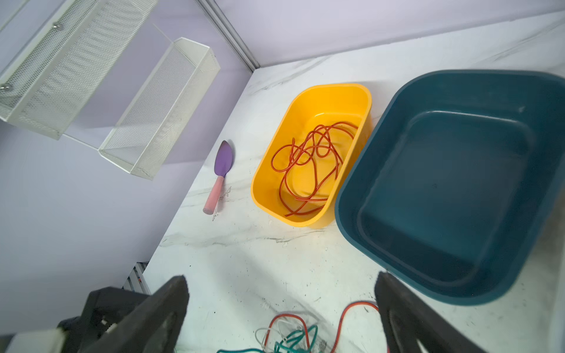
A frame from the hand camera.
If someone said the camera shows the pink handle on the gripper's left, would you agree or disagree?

Agree.

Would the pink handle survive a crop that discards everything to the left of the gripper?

No.

